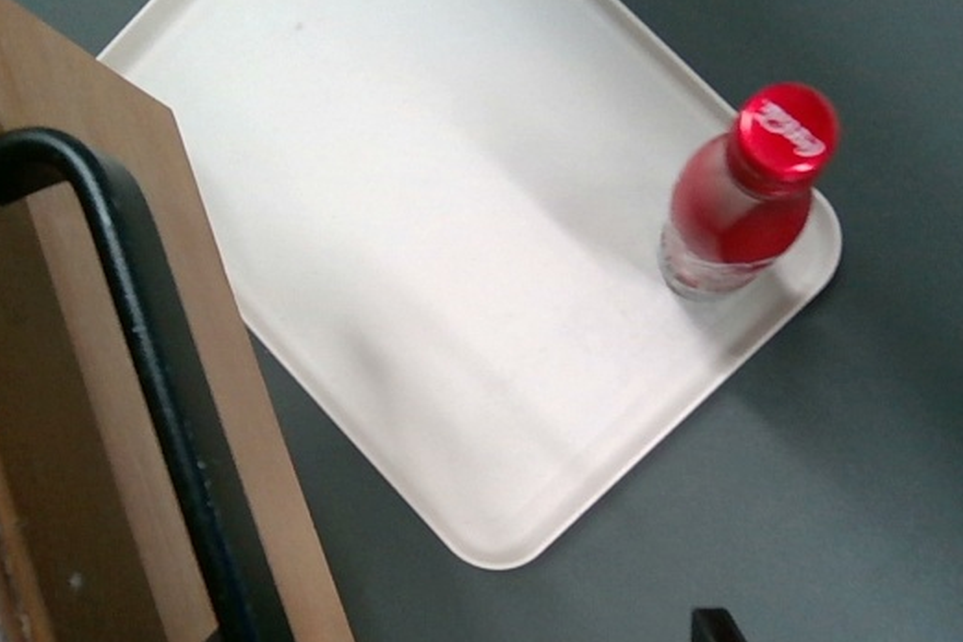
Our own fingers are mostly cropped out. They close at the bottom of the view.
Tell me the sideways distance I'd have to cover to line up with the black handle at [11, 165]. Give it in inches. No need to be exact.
3 inches left
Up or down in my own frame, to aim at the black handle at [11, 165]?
up
